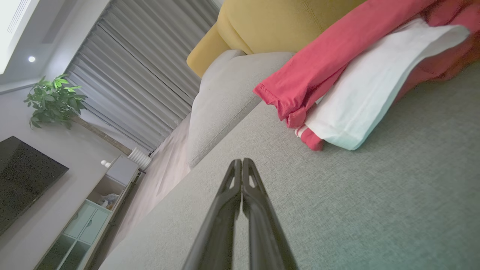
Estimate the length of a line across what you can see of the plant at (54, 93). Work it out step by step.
True size ≈ 67.1 cm
Endpoints: (54, 123), (55, 77)
Size in the image = √((55 - 54)² + (123 - 77)²) = 46 px
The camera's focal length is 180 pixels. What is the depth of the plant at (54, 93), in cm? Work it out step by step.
Depth = focal length × true size / size in the image = 180 × 67.1 / 46 = 262.6 cm
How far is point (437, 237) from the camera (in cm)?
10.0
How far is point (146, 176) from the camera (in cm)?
280.4
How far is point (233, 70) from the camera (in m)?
0.965
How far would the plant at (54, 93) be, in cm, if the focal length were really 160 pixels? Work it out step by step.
Depth = focal length × true size / size in the image = 160 × 67.1 / 46 = 233.4 cm
